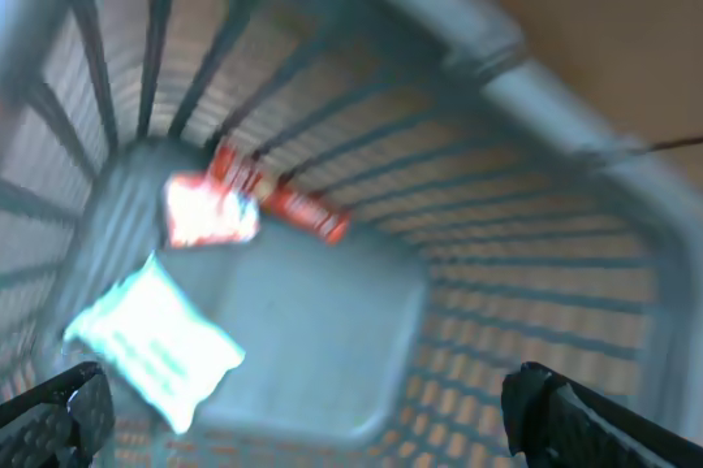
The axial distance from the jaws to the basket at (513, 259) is 26.8 centimetres.
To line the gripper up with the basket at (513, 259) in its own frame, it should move 18.4 centimetres to the right and 11.9 centimetres down.
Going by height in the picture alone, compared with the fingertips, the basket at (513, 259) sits higher.
